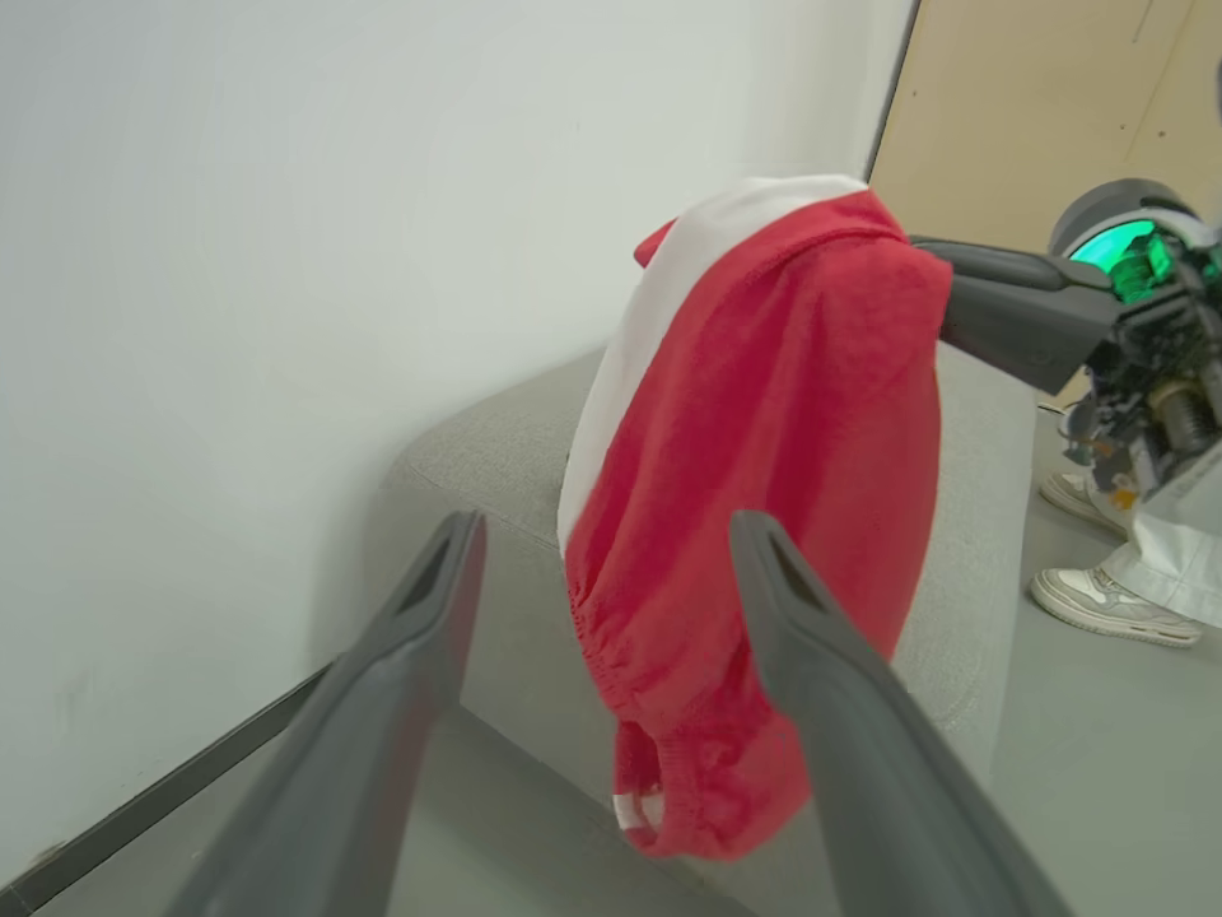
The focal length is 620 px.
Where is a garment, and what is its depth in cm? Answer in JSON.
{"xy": [760, 409], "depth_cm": 18.7}
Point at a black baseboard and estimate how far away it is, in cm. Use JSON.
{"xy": [82, 855], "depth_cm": 52.0}
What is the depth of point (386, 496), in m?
0.541
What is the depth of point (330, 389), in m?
0.575
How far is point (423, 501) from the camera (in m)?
0.524
